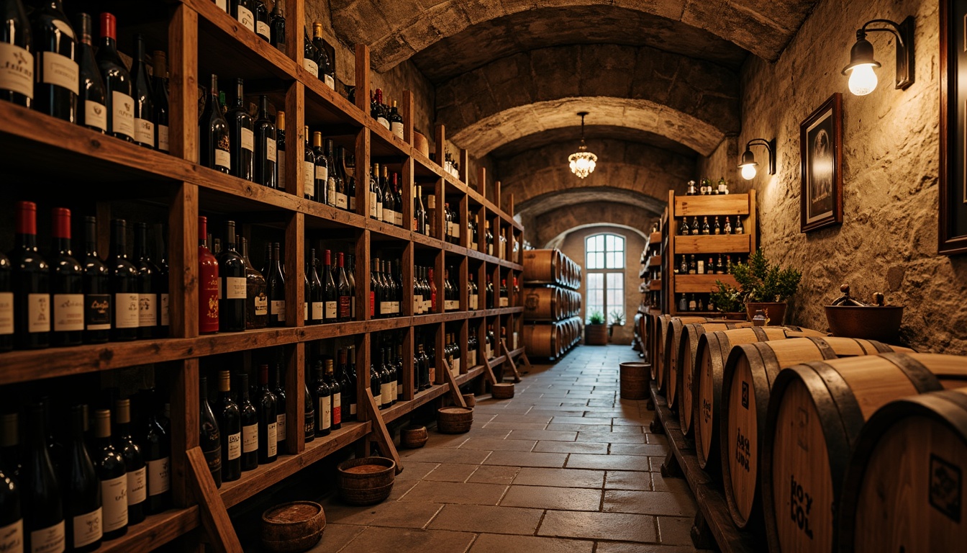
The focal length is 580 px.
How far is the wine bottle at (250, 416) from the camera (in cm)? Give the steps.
Endpoints: (247, 374), (251, 469)
Real size: about 38.8 cm
Apparent size = sqrt((251 - 247)^2 + (469 - 374)^2) = 95 px
Depth = focal length * real size / apparent size = 580 * 38.8 / 95 = 236.9 cm
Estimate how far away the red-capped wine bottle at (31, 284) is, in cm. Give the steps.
Endpoints: (28, 201), (34, 348)
Real size: about 39.5 cm
Apparent size = sqrt((34 - 28)^2 + (348 - 201)^2) = 147 px
Depth = focal length * real size / apparent size = 580 * 39.5 / 147 = 155.9 cm
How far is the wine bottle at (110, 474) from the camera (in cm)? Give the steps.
Endpoints: (101, 408), (119, 536)
Real size: about 37.8 cm
Apparent size = sqrt((119 - 101)^2 + (536 - 408)^2) = 129 px
Depth = focal length * real size / apparent size = 580 * 37.8 / 129 = 170.0 cm
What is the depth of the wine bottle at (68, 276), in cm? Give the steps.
Endpoints: (65, 208), (68, 346)
Real size: about 39.0 cm
Apparent size = sqrt((68 - 65)^2 + (346 - 208)^2) = 138 px
Depth = focal length * real size / apparent size = 580 * 39.0 / 138 = 163.9 cm
